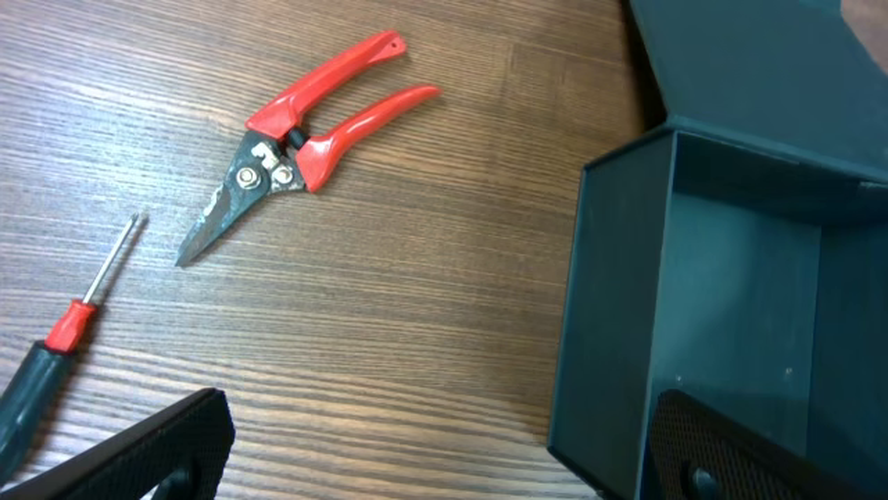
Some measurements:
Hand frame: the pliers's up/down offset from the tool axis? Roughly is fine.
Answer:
9 millimeters up
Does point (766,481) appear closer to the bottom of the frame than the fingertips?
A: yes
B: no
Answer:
A
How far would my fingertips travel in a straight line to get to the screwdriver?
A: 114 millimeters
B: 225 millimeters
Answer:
B
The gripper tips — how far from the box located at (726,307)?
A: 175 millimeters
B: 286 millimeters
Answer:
B
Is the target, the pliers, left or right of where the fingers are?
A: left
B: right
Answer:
A
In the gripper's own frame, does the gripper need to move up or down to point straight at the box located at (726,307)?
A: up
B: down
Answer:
B
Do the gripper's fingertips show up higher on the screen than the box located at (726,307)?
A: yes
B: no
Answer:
B
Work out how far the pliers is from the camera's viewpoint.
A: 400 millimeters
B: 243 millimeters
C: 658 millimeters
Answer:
B
